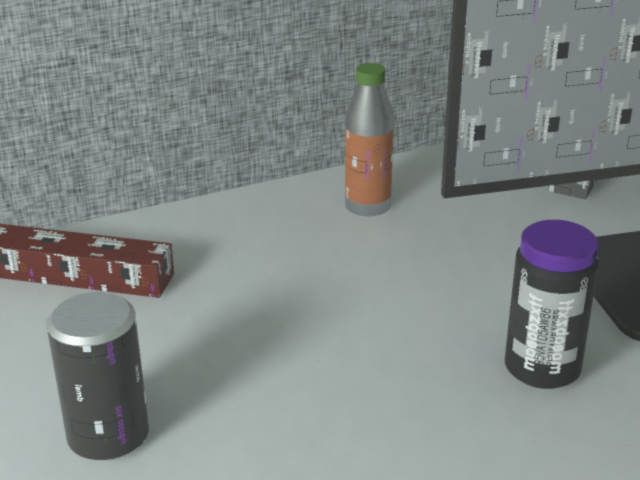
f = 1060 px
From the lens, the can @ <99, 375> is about 0.787 metres away.
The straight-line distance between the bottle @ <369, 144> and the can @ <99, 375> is 0.435 metres.
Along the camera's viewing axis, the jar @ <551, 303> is 0.855 metres out.
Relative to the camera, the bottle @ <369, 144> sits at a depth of 1.108 metres.
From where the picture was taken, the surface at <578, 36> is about 0.870 metres away.
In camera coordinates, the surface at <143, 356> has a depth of 0.949 metres.
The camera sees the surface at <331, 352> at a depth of 0.953 metres.
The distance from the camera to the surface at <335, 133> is 1.541 metres.
